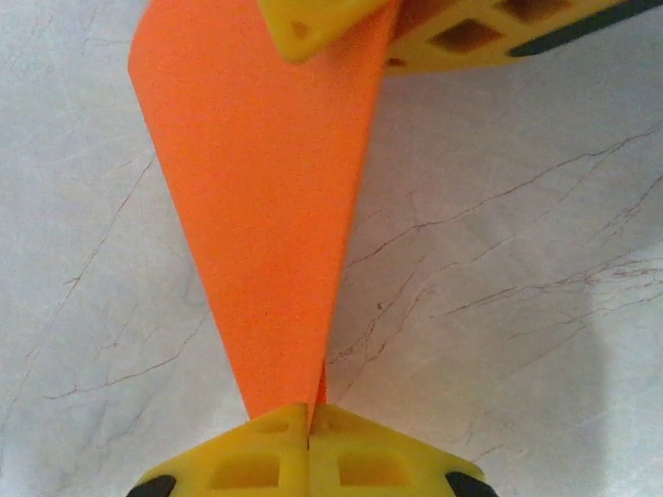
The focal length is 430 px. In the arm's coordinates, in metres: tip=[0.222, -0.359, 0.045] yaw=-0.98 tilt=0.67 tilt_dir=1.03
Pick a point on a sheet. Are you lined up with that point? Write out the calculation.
Sheet: pixel (268, 198)
Where the gripper would land, going straight down: (340, 406)
Gap right in the picture: about -0.016 m
Gap up in the picture: about 0.057 m
Picture right, in the arm's axes = (cos(yaw), sin(yaw)) = (cos(-0.98), sin(-0.98)) = (0.557, -0.830)
Picture up, in the arm's axes = (-sin(yaw), cos(yaw)) = (0.830, 0.557)
Move = gap right * picture right + gap up * picture up = -0.016 * (0.557, -0.830) + 0.057 * (0.830, 0.557) = (0.038, 0.045) m
Goal = tip + move = (0.222, -0.359) + (0.038, 0.045) = (0.260, -0.314) m
Distance to move = sqrt(0.038^2 + 0.045^2) = 0.059 m
Lined up (within 0.02 m)? 0.059 >= 0.02, so no
